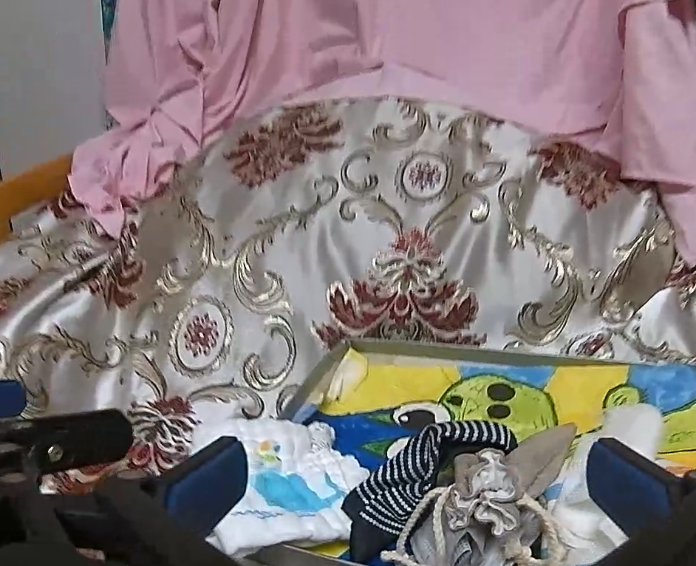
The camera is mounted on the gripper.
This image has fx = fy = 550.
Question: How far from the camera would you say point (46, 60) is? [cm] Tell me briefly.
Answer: Estimated at 117.5 cm.

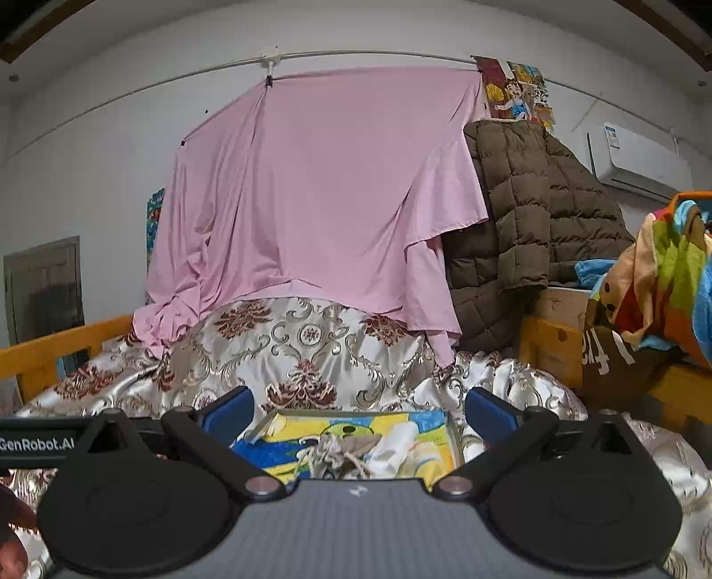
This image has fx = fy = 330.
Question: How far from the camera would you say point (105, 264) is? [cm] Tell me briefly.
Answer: Estimated at 120.2 cm.

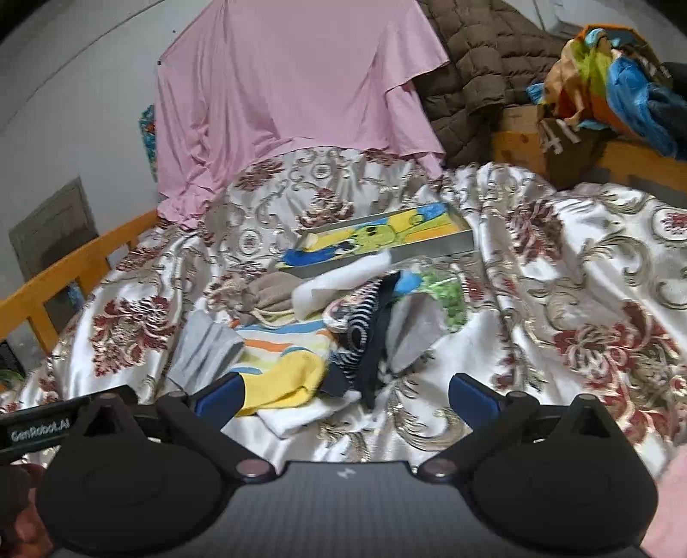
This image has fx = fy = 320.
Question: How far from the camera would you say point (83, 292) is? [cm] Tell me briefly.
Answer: Estimated at 56.3 cm.

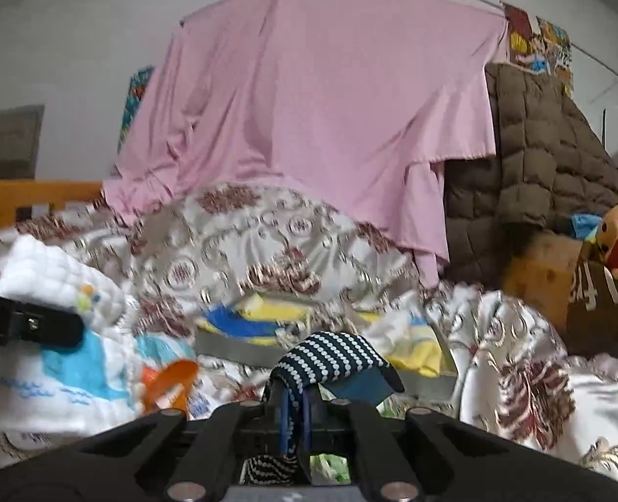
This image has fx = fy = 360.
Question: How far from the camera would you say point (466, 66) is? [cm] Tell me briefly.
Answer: Estimated at 94.8 cm.

